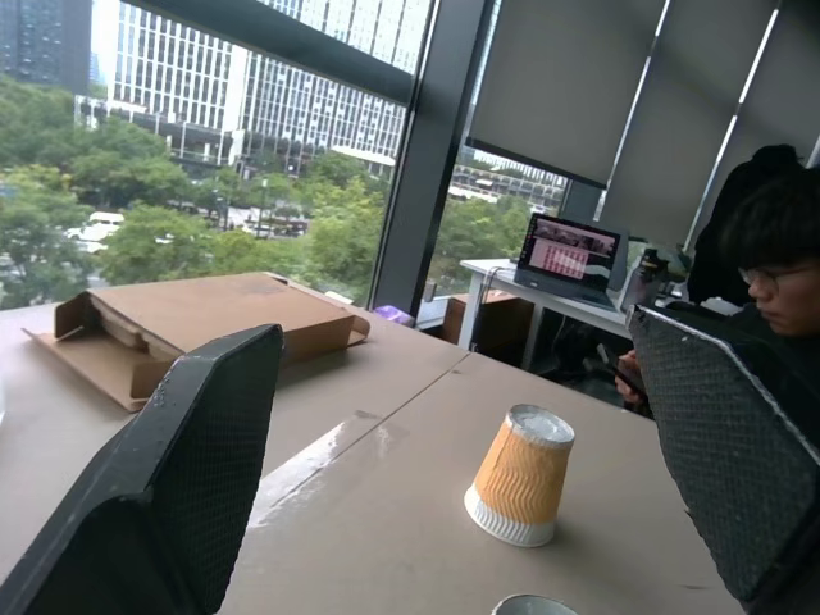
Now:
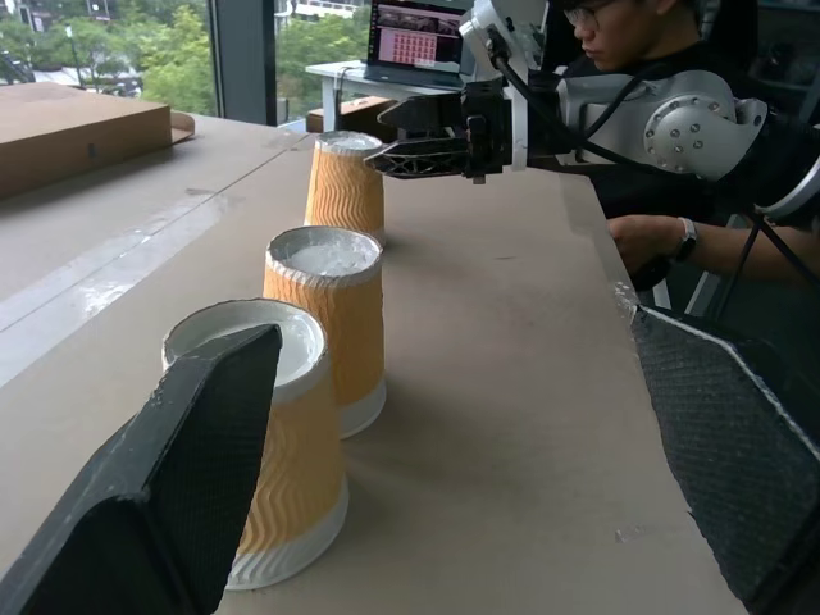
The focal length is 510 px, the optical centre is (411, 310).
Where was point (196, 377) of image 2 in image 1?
on the gripper
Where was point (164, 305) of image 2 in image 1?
[328, 584]
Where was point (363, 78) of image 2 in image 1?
[512, 281]
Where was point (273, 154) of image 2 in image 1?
[437, 375]
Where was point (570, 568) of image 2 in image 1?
out of view
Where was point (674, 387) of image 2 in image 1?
on the gripper
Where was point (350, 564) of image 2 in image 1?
out of view
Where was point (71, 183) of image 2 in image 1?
hidden
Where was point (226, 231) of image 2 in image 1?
[389, 479]
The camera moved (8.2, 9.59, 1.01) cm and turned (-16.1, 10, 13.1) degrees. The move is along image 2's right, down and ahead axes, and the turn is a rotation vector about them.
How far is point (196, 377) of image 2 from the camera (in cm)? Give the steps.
In image 1: it moves with the camera, so can't triangulate
Estimated depth ≈ 7.1 cm
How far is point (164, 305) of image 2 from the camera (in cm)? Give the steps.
In image 1: (328, 584)
Lens distortion: small
Without the rotation = (328, 584) rotated by (16.1, -10, -13.1) degrees = (293, 446)
Shift in y = 446 − 305 = 141 px
Pixels from centre = 446 − 310 = 136 px
Depth = (focal length × move down − pixels from centre × move ahead) ÷ shift = (510 × 9.59 − 136 × 1.01) ÷ 141 = (4890.9 − 137.36) ÷ 141 = 4753.54 ÷ 141 = 33.7 cm
